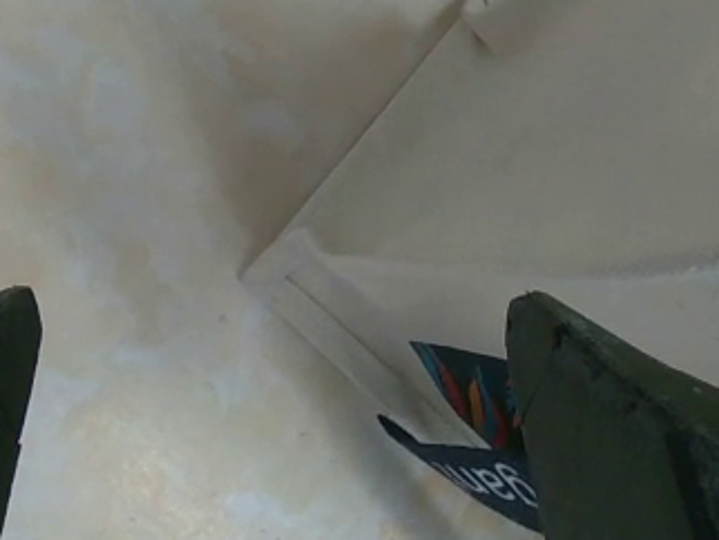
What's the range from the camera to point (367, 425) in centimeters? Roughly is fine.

33cm

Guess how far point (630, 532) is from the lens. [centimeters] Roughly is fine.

10cm

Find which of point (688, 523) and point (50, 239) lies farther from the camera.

point (50, 239)

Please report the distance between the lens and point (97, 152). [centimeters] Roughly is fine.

28cm

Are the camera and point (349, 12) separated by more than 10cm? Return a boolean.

true

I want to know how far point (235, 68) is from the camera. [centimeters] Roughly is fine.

30cm

